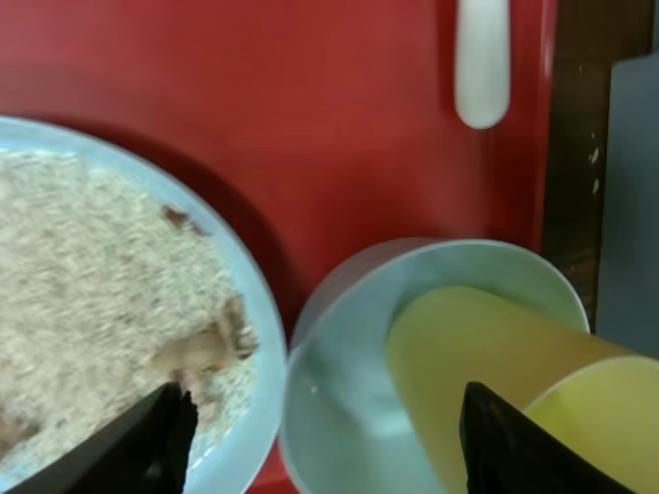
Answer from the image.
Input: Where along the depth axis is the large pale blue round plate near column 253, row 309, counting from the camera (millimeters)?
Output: 171 millimeters
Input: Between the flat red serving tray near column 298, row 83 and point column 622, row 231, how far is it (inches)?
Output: 6.0 inches
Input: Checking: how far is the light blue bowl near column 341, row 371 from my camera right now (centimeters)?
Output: 19.4 centimeters
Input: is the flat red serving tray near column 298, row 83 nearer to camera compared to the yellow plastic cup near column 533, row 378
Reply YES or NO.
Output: NO
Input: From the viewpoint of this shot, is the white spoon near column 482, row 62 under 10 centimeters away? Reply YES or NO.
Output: NO
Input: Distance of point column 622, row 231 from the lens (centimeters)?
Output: 19.5 centimeters
